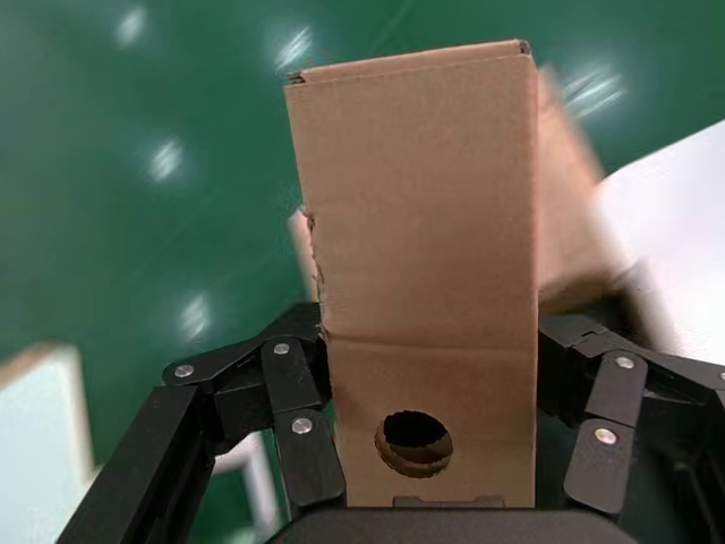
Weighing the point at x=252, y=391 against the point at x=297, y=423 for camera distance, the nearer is the point at x=297, y=423.
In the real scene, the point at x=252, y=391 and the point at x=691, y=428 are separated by 10 cm, point to point.
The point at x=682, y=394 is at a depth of 11 cm.
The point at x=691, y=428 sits 11 cm from the camera.
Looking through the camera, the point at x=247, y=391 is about 12 cm away.
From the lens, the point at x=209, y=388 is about 12 cm away.
